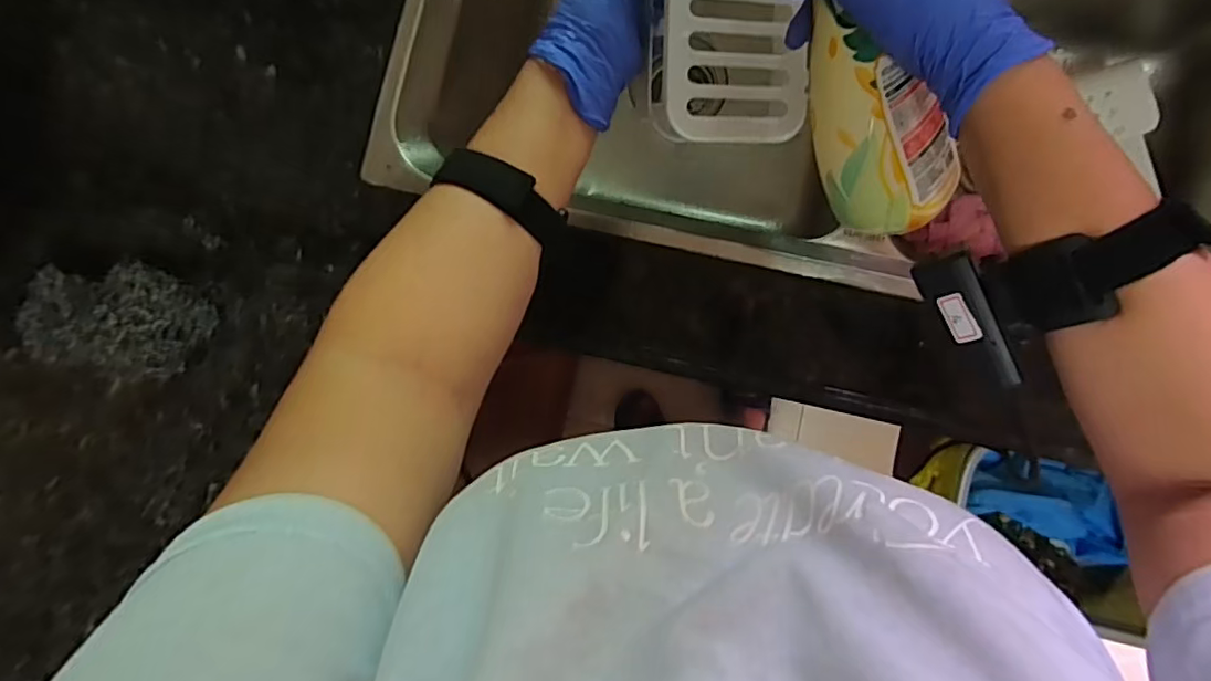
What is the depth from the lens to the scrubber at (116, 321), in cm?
48.8
